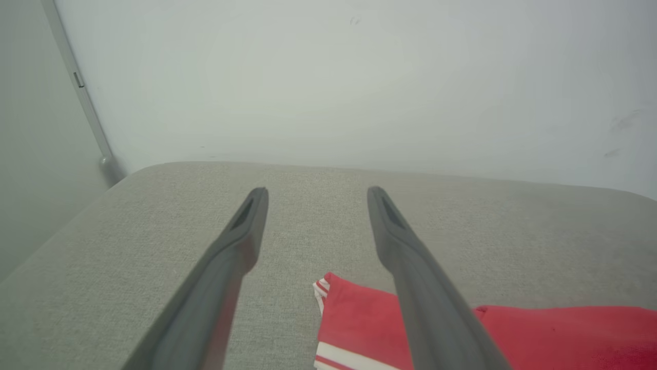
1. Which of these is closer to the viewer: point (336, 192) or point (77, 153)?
point (336, 192)
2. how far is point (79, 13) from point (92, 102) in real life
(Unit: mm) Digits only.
217
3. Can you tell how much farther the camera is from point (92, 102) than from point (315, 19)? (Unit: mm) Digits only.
123
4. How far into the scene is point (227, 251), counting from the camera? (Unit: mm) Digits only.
74
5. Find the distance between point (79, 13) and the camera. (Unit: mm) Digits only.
533
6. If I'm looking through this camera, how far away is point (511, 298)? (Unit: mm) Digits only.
258
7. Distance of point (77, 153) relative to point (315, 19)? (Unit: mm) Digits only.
685
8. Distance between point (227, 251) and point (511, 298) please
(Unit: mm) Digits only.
310
